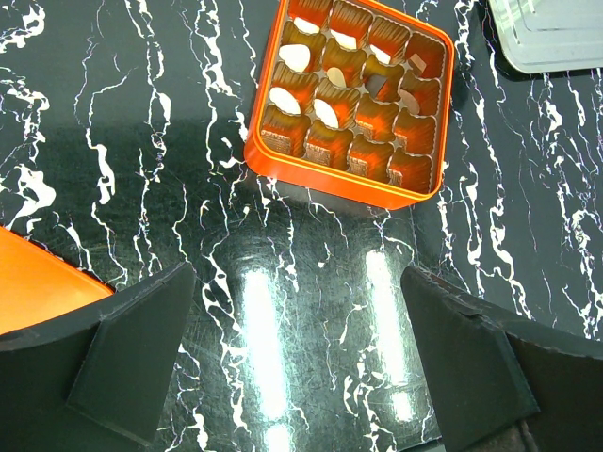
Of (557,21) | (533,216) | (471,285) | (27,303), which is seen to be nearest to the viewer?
(27,303)

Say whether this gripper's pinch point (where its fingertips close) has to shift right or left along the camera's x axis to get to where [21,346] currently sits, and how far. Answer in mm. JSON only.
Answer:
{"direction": "left", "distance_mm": 45}

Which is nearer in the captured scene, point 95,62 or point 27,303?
point 27,303

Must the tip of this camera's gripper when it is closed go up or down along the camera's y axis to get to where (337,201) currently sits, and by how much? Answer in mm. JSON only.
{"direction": "up", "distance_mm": 48}

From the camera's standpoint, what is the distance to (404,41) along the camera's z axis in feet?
1.245

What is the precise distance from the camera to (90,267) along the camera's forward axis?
0.991 feet

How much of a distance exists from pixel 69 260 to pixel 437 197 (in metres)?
0.370

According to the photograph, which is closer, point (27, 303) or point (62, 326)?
point (62, 326)

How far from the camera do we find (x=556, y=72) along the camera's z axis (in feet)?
1.659

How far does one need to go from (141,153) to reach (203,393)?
8.55 inches

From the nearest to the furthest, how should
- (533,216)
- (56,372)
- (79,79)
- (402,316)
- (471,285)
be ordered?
(56,372) → (79,79) → (402,316) → (471,285) → (533,216)

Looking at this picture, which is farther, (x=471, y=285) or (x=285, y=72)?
(x=471, y=285)

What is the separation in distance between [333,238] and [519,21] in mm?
413

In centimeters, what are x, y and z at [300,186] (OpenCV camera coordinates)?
(-0.3, -4.2, 36.8)

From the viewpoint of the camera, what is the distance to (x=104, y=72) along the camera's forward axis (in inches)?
12.80

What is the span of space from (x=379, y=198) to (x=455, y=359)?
26.6 centimetres

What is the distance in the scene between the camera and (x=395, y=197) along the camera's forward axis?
1.143ft

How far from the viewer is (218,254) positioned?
1.099ft

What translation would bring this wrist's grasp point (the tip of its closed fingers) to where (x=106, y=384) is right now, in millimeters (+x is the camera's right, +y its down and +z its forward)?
(-42, 16, -67)

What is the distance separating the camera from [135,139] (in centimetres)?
32.6

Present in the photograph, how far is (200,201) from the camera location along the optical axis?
336mm

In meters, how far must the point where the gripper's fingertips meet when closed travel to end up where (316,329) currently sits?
0.219

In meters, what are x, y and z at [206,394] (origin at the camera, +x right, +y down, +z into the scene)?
(-0.083, 0.143, 0.317)

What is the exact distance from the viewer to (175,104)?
341 mm

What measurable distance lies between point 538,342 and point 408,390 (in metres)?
0.338

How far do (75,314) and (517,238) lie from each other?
477mm

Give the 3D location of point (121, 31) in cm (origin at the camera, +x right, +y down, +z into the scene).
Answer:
(-16.7, -18.2, 33.4)
